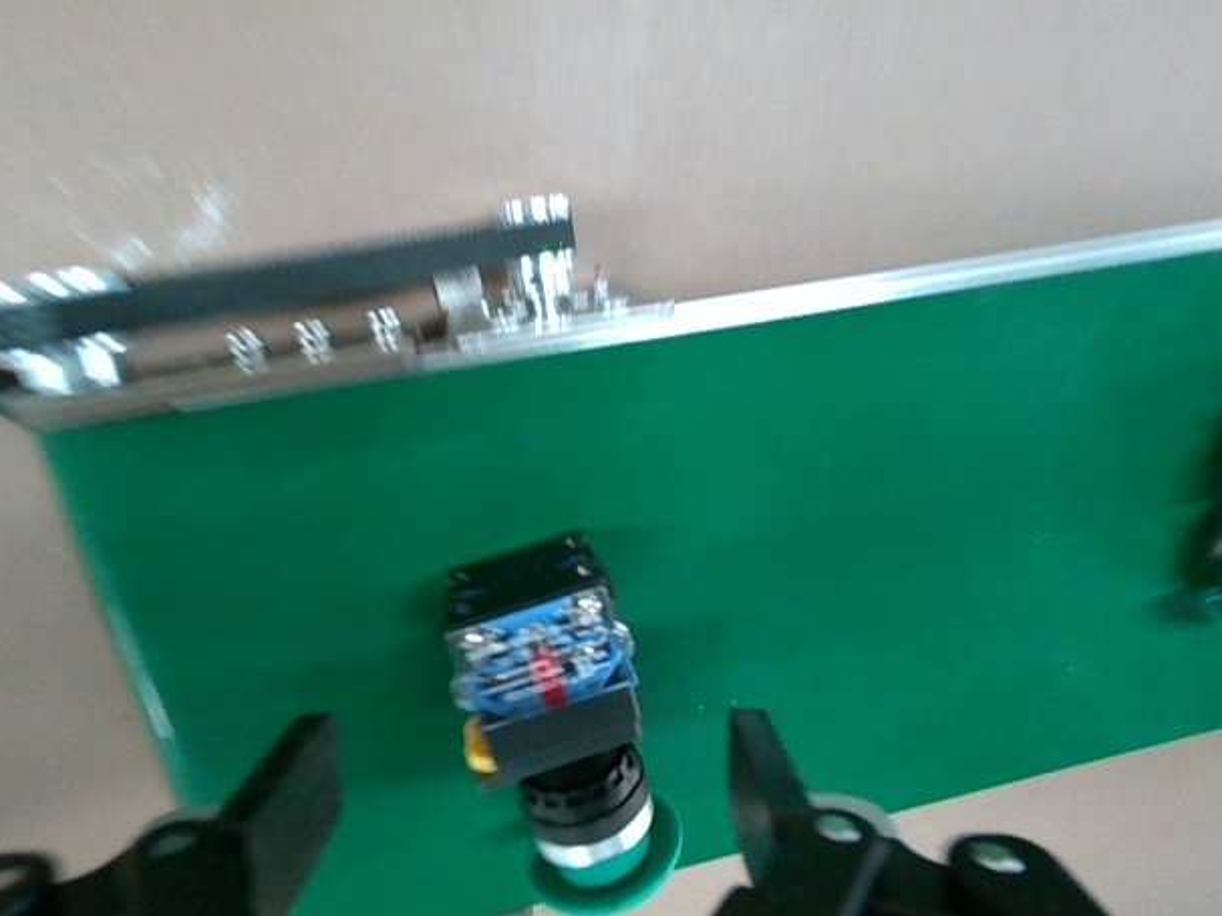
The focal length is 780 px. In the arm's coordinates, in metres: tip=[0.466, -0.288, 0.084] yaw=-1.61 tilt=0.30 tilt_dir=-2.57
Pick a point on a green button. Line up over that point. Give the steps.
Green button: at (548, 689)
Spot straight below the gripper: (534, 732)
Error right in the image ~ 0.004 m
Error up in the image ~ 0.008 m
Image right, in the arm's axes = (cos(yaw), sin(yaw)) = (cos(-1.61), sin(-1.61)) = (-0.039, -0.999)
Image up, in the arm's axes = (-sin(yaw), cos(yaw)) = (0.999, -0.039)
Move = error right * image right + error up * image up = 0.004 * (-0.039, -0.999) + 0.008 * (0.999, -0.039) = (0.008, -0.004) m
Target = tip + move = (0.466, -0.288) + (0.008, -0.004) = (0.474, -0.292) m
Distance to move = sqrt(0.008**2 + (-0.004)**2) = 0.009 m
Lined up before the move (within 0.02 m)? 0.009 < 0.02, so yes
